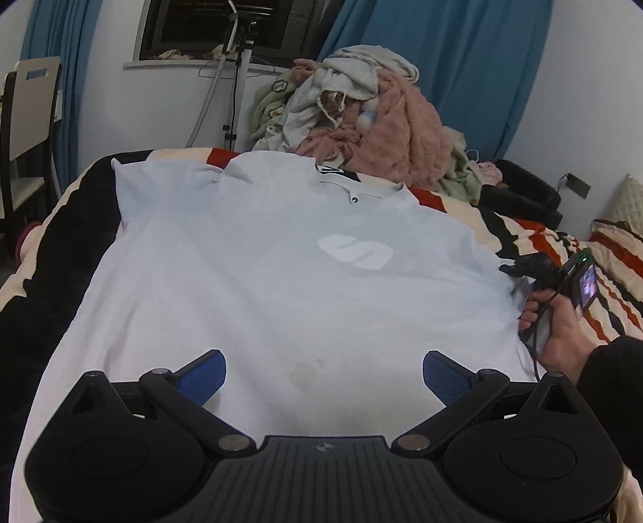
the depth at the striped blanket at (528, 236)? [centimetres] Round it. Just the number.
71
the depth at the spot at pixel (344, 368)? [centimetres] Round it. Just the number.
26
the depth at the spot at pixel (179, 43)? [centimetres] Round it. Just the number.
126
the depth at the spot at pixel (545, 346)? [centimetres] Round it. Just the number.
33
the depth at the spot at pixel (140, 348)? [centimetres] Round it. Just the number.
21
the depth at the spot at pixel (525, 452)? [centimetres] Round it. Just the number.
5
